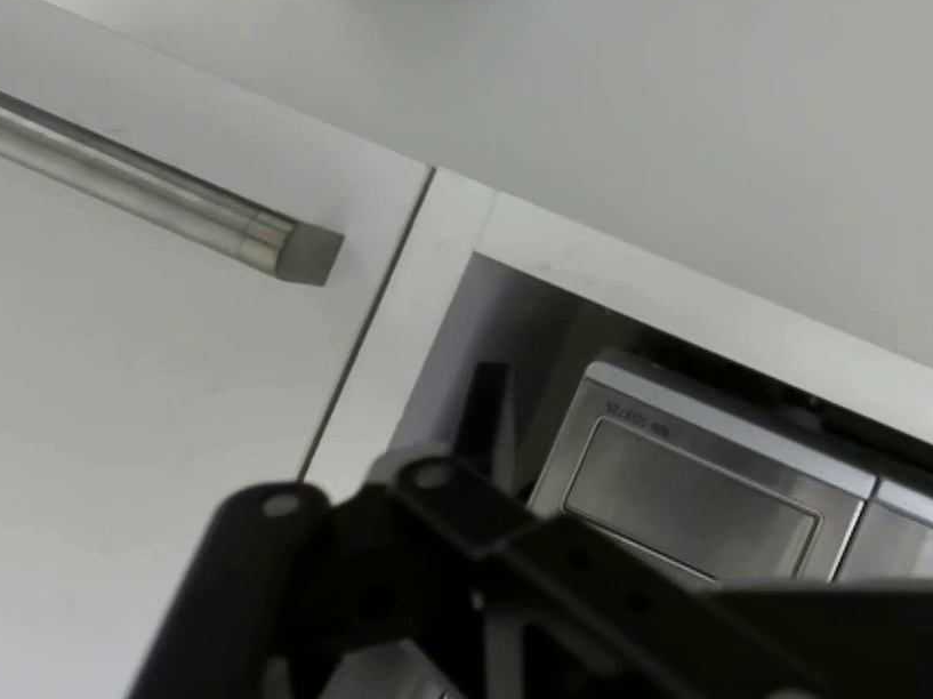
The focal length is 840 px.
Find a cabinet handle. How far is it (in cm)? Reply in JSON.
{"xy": [281, 246], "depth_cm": 20.5}
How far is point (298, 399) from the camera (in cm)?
23.7
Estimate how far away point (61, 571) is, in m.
0.241
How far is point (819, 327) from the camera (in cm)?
22.3
